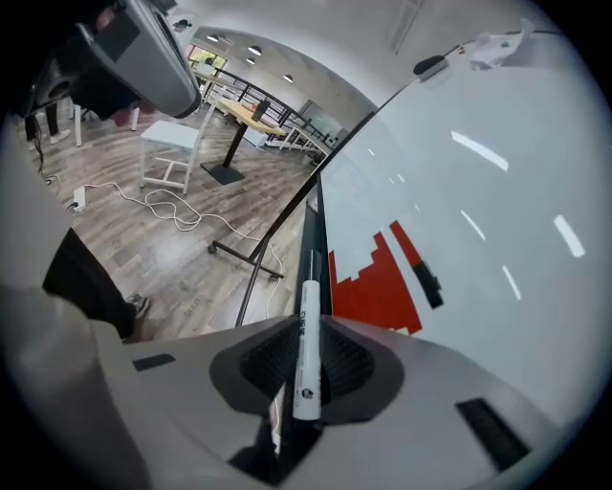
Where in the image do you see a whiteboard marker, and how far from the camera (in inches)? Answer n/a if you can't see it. (306, 345), 4.0 in
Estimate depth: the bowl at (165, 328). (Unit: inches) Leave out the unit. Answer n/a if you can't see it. n/a
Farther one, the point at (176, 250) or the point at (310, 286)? point at (176, 250)
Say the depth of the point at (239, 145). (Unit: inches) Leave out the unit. 80.9
